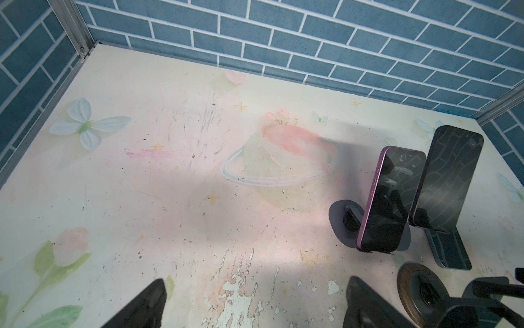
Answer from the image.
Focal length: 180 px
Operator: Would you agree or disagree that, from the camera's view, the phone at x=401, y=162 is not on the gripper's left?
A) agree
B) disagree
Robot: A)
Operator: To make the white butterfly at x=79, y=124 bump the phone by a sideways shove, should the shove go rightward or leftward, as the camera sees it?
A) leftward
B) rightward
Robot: B)
